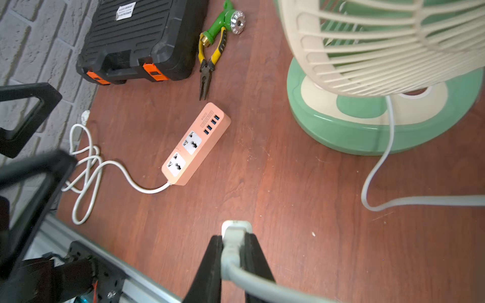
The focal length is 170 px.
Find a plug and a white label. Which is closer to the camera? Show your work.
Plug: at (206, 130), depth ≈ 32.3 cm
White label: at (125, 10), depth ≈ 43.4 cm
Compare the depths: 32.3 < 43.4
Answer: plug
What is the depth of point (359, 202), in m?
0.233
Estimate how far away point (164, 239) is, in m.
0.338
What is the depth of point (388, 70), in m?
0.111
